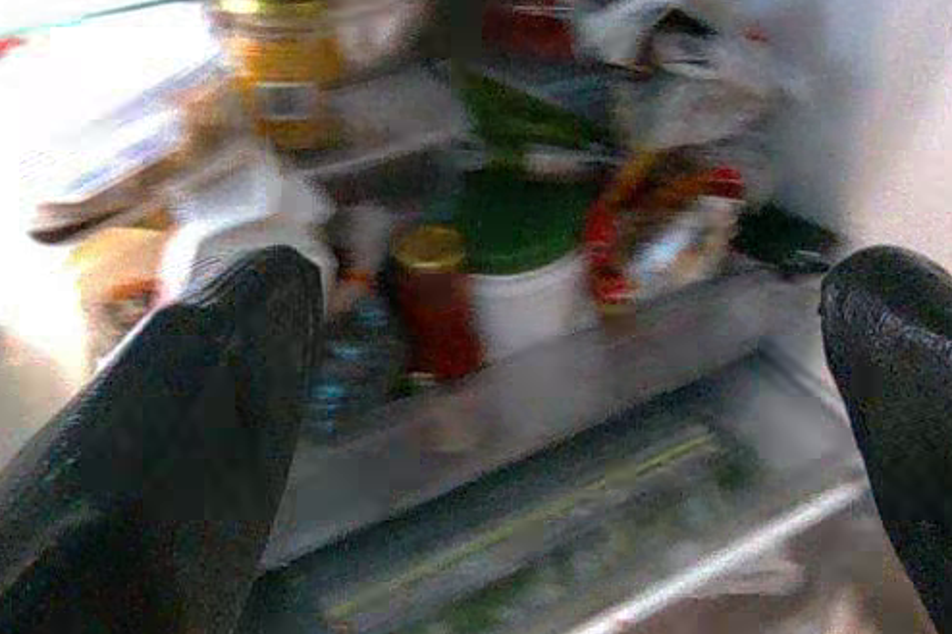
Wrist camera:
Prompt: Measured side to side, is the green lid larger than 5.1 cm?
a: Yes
b: No
Response: a

Prompt: Find the depth of the red-lidded jar.
a: 78 cm
b: 45 cm
Response: b

